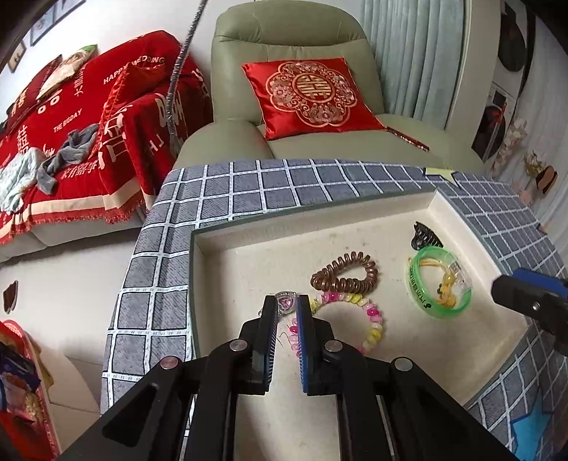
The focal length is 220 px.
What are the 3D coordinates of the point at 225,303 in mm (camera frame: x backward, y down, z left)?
(-173, 59, 48)

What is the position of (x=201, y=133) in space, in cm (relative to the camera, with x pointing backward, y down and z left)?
(-54.3, -26.5, 22.3)

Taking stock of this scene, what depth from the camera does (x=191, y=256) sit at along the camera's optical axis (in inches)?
6.65

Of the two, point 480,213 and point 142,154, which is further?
point 142,154

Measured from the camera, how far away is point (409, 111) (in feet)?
2.785

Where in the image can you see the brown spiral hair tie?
(344,276)

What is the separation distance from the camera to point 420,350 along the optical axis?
13.7 centimetres

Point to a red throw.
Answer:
(85, 105)

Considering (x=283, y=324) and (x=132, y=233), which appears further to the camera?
(x=132, y=233)

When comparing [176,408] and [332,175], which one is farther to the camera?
[332,175]

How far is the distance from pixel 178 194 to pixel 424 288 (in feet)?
0.997

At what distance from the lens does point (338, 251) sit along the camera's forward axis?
209 millimetres

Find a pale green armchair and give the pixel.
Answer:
(293, 39)

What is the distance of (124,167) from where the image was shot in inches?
21.87

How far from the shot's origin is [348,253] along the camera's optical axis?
0.207m

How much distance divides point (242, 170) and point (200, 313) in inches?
8.63

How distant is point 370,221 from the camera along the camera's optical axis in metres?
0.238

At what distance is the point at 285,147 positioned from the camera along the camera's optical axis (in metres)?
0.598

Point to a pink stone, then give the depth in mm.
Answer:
(286, 300), 171 mm

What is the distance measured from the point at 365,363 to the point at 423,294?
0.136 metres

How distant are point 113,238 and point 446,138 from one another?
1.575 m
